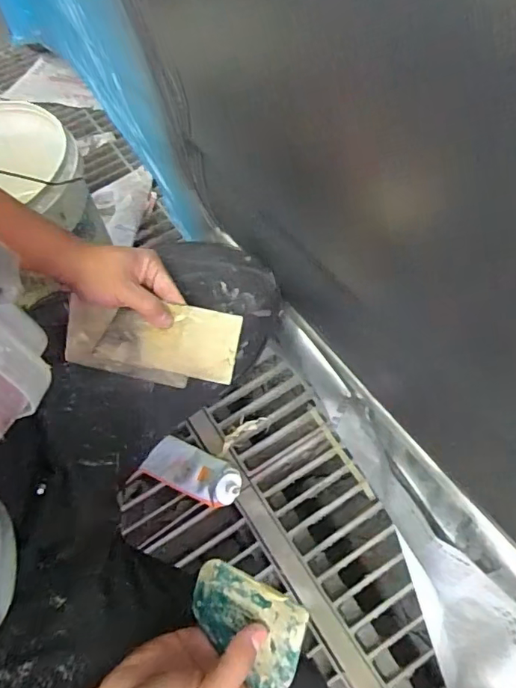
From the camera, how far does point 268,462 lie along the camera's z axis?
0.87m

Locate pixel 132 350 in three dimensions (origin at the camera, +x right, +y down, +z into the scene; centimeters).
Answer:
(-13.0, 0.7, 53.7)

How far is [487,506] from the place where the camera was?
56.0 centimetres

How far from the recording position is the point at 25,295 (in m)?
0.58

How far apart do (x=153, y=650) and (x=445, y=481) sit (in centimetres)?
33.8

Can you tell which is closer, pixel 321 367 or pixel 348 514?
pixel 321 367

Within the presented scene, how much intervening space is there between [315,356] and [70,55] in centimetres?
84.9

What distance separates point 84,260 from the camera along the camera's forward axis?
0.51 metres

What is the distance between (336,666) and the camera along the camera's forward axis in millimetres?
714

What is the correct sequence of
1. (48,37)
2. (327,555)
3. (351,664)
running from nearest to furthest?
(351,664) < (327,555) < (48,37)

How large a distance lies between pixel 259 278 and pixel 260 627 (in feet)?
1.26

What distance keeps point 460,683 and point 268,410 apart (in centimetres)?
47.7

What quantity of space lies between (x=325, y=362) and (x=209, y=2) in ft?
1.51

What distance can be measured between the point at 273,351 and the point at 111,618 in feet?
2.03

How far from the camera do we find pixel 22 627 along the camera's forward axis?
1.396 feet

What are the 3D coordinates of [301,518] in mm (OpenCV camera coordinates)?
(69, 279, 827)

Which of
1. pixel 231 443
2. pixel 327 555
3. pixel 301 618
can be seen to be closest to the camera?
pixel 301 618

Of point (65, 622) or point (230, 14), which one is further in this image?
point (230, 14)

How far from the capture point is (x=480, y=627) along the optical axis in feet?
2.14

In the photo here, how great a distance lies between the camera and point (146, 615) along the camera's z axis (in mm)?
454

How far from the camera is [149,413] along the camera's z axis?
1.873 ft

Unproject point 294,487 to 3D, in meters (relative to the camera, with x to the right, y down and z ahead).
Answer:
(0.060, 0.236, 0.852)

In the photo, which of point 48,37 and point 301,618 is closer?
point 301,618
